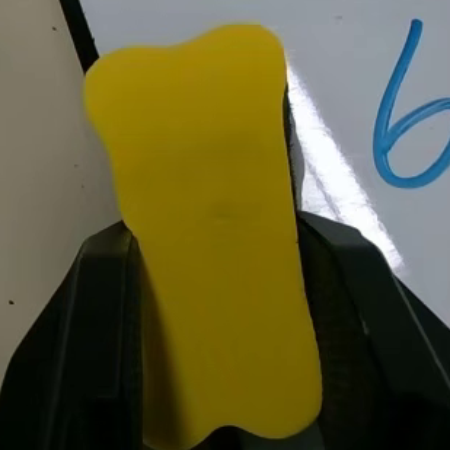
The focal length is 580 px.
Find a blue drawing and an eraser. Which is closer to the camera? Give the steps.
Blue drawing: at (420, 114), depth ≈ 10.9 cm
Eraser: at (211, 232), depth ≈ 8.6 cm
Compare the depths: 8.6 < 10.9
Closer: eraser
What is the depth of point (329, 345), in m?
0.078
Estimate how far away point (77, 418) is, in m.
0.061
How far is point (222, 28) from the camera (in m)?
0.094
